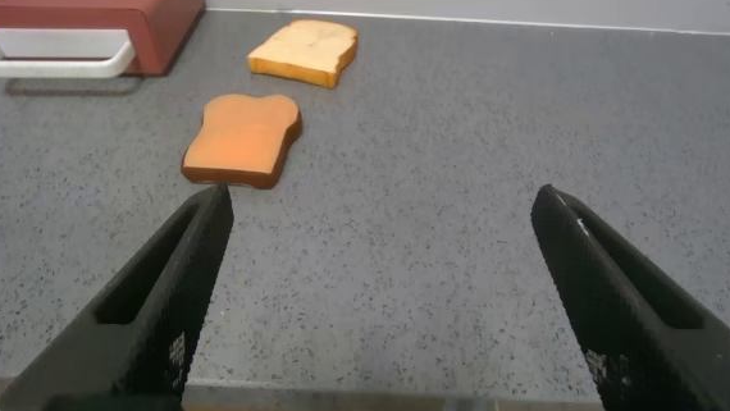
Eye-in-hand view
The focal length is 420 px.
Which is the more distant of the spot at (679, 297) and the spot at (614, 41)? -> the spot at (614, 41)
Depth to the spot at (384, 354), please. -> about 0.264m
Depth of the spot at (625, 328) from the viewer? -> about 0.081m
